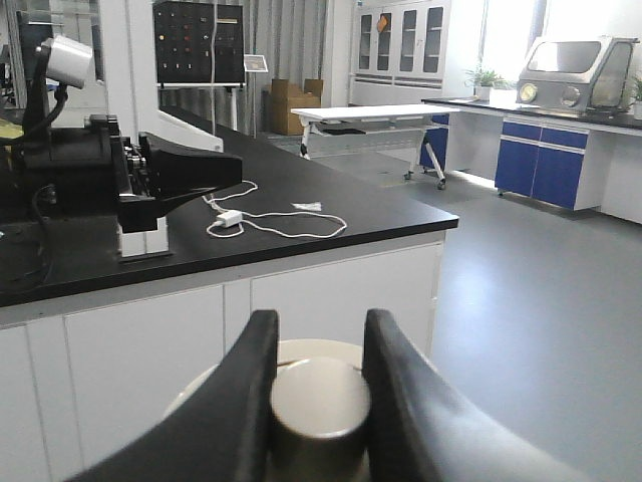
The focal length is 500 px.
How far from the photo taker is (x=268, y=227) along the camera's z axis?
112.1 centimetres

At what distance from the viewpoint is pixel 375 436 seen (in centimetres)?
10.1

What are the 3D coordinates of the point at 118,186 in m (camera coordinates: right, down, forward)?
(-0.145, -0.027, 0.358)

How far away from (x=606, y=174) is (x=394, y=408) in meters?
4.343

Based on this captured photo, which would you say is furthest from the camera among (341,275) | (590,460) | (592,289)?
(592,289)

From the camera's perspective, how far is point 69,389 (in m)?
0.887

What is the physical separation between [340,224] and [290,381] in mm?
1049

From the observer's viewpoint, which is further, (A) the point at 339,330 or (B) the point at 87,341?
(A) the point at 339,330

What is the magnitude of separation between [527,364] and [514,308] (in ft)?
1.600

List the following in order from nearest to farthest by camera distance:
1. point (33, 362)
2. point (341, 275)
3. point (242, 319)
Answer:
point (33, 362)
point (242, 319)
point (341, 275)

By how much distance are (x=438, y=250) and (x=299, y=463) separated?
3.824 ft

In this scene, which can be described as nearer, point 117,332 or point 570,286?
point 117,332

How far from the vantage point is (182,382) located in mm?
975

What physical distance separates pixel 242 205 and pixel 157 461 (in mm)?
1230

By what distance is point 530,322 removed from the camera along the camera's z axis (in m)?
2.332

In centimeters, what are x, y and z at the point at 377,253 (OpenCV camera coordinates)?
(12.9, 6.5, 109.9)

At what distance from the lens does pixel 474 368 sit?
1978 millimetres

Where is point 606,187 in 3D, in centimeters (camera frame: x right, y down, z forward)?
(222.2, -28.6, 386.2)

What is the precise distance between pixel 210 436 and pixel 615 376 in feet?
7.475

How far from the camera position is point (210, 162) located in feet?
1.345

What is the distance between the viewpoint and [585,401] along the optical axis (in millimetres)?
1791

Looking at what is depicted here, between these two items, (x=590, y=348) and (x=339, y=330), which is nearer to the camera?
(x=339, y=330)

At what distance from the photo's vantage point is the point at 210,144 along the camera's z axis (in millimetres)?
1333
